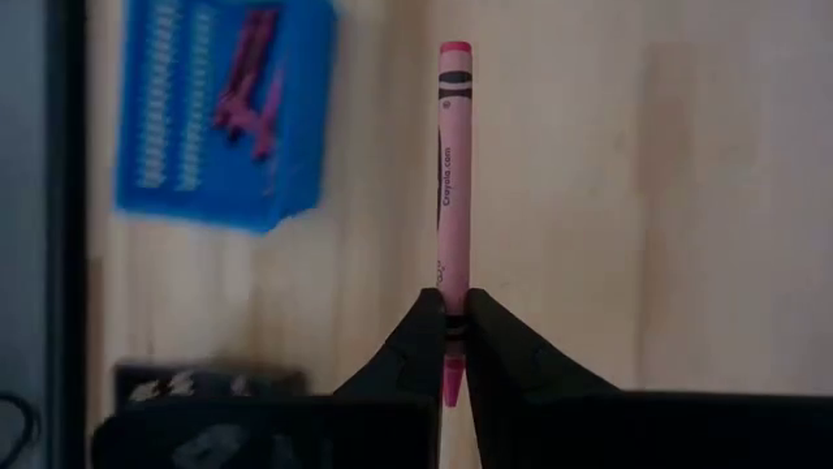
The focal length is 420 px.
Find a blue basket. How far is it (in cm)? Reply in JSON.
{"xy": [189, 176], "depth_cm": 27.3}
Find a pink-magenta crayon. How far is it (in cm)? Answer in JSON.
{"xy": [456, 51], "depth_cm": 10.6}
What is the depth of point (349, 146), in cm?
25.2
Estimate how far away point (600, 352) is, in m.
0.21
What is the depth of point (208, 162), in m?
0.28
